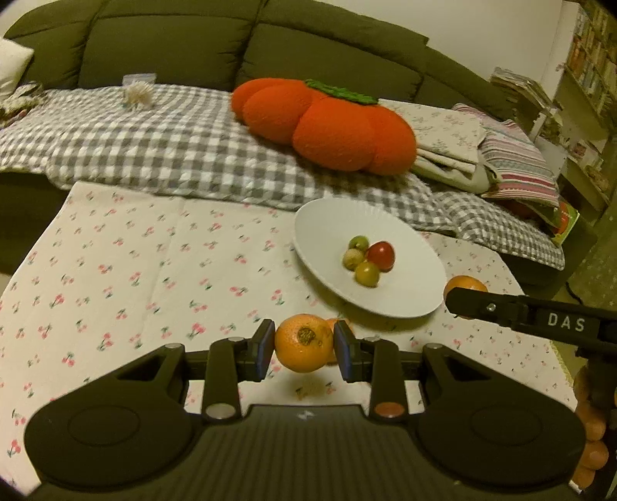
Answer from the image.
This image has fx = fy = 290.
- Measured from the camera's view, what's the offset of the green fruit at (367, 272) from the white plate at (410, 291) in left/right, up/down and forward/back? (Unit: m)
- Left: 0.058 meters, up: 0.025 meters, back: 0.011 meters
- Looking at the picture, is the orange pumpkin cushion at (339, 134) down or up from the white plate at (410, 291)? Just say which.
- Up
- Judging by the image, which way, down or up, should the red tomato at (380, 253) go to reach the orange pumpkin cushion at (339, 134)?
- Up
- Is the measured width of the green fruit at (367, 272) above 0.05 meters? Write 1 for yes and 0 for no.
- 0
